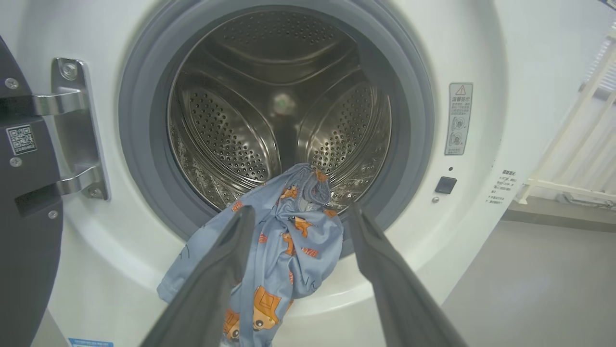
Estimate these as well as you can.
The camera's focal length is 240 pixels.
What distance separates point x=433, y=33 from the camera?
Relative to the camera, point x=433, y=33 sits at a depth of 0.213 m.
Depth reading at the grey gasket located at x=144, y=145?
The camera's distance to the grey gasket located at x=144, y=145 comes out to 0.230 m.
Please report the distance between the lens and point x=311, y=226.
The z-distance from the camera to point x=311, y=226 is 0.342 m.
